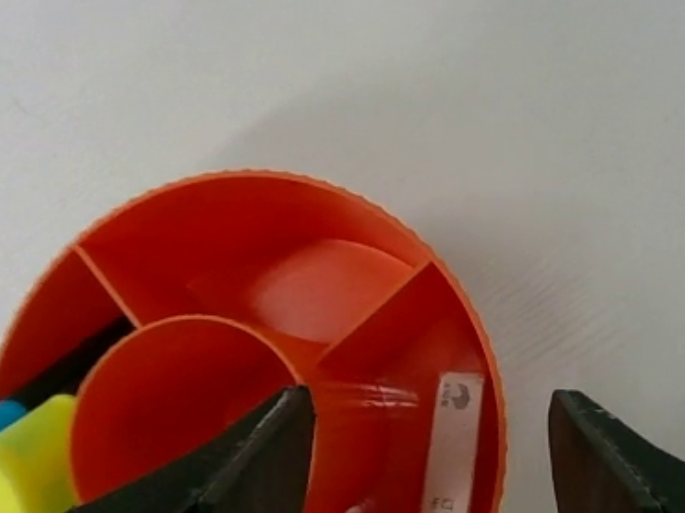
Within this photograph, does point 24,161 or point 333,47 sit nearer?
point 333,47

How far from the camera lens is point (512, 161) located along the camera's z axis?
0.287m

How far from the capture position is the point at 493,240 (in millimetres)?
282

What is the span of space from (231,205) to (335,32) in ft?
0.402

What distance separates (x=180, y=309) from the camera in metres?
0.234

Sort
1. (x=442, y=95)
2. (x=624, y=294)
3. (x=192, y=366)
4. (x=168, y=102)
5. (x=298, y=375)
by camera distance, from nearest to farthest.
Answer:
1. (x=298, y=375)
2. (x=192, y=366)
3. (x=624, y=294)
4. (x=442, y=95)
5. (x=168, y=102)

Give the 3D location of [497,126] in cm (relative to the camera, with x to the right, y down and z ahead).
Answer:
(6.3, -5.2, 29.2)

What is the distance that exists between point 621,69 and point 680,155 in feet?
0.140

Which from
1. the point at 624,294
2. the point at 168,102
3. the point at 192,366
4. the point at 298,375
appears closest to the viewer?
the point at 298,375

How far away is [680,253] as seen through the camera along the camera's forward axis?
265 millimetres

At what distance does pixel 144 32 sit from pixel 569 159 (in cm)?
19.3

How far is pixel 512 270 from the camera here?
0.278m

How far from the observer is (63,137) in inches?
13.21

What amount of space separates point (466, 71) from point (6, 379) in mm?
202

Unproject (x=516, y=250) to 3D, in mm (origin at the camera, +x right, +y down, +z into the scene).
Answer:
(68, -3, 280)

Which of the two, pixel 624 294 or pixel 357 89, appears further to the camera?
pixel 357 89

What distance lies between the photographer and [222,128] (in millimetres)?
319

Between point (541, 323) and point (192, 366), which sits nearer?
point (192, 366)

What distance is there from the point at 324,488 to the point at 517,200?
0.144m

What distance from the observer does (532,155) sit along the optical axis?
286 millimetres

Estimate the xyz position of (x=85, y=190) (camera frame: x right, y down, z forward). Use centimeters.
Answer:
(-10.9, -2.8, 32.8)

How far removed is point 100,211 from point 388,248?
0.141 meters

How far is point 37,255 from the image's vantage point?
326 mm
